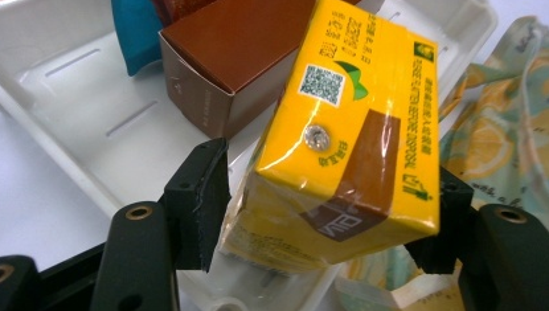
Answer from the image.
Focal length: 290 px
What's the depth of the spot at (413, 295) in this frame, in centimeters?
Close to 11.2 centimeters.
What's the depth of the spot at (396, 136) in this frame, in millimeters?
The camera is 71 millimeters from the spot at (396, 136).
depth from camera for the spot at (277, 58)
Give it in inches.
Around 5.6 inches.
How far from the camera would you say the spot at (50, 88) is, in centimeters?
The camera is 16.9 centimeters from the spot at (50, 88).
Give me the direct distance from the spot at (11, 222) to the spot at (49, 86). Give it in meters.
They're about 0.080 meters apart.
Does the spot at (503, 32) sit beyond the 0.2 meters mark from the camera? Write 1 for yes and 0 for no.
1
